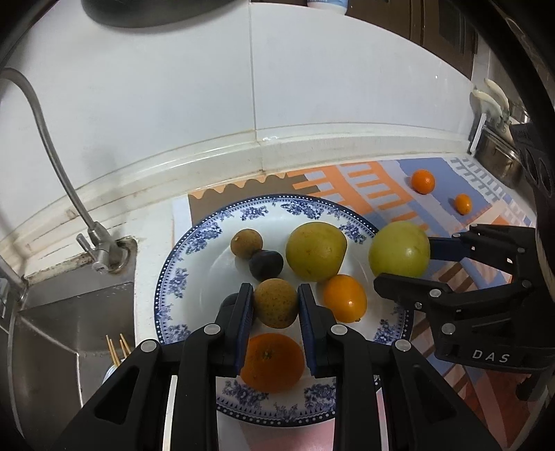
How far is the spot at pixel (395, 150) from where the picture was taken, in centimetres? 35.3 centimetres.
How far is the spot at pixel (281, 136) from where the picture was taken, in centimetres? 28.2 centimetres.
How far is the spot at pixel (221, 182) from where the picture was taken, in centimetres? 27.7 centimetres.
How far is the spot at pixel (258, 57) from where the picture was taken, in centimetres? 19.0 centimetres.
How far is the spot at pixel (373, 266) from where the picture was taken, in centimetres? 14.0 centimetres.
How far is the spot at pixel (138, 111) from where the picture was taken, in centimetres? 18.5 centimetres.
